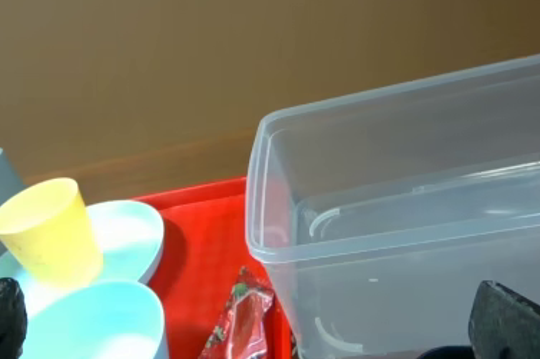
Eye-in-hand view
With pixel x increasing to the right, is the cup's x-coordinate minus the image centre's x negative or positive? Negative.
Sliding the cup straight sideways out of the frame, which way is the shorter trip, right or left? Left.
